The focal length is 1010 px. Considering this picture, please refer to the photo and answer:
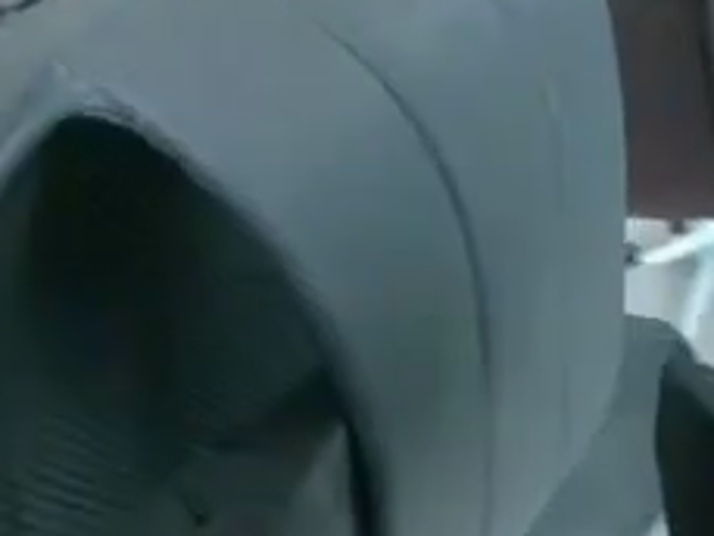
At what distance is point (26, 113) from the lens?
8.7 cm

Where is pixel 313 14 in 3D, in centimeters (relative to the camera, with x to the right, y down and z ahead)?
(-0.4, -2.5, 10.0)

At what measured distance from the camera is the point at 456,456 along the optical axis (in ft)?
0.34

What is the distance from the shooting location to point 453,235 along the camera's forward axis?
0.341 ft

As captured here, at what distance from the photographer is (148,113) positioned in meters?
0.09

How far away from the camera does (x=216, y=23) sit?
0.312 feet

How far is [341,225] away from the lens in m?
0.09

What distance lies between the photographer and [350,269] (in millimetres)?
92

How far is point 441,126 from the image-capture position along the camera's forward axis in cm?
10.5

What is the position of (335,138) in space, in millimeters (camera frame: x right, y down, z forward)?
(-2, -12, 95)

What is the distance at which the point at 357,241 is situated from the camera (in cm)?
9.4

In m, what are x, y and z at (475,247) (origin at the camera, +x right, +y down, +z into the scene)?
(0.013, -0.002, 0.107)
